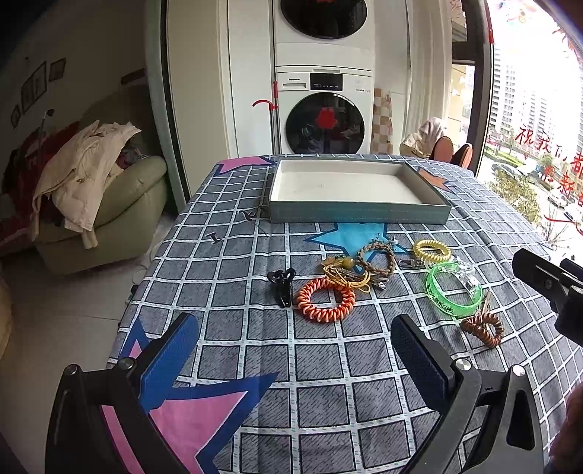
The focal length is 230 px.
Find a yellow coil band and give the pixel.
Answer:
[431,250]

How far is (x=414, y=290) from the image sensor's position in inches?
8.60

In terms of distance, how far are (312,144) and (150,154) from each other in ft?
3.21

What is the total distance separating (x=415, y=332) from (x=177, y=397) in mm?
184

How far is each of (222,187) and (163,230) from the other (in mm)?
1051

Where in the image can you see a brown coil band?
(481, 327)

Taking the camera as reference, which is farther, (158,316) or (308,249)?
(308,249)

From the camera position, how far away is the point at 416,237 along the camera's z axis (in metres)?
0.30

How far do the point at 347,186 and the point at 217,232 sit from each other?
25.5 centimetres

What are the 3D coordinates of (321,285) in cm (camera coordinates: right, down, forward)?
(3.1, 4.9, 22.7)

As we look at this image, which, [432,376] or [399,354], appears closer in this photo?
[432,376]

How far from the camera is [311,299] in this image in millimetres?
222

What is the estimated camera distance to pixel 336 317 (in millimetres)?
195

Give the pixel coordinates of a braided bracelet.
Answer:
(376,256)

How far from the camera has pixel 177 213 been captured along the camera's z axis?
52.62 inches

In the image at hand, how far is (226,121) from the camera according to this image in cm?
100.4

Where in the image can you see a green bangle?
(454, 294)

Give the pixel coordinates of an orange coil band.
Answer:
(325, 299)

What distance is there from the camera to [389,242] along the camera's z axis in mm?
284

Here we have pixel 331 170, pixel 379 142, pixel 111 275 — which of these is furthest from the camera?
pixel 379 142

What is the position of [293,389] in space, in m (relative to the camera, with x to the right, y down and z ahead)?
(0.001, 0.117, 0.148)

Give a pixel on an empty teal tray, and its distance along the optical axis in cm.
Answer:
(360, 217), 32.2 cm

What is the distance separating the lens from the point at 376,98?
4.069ft
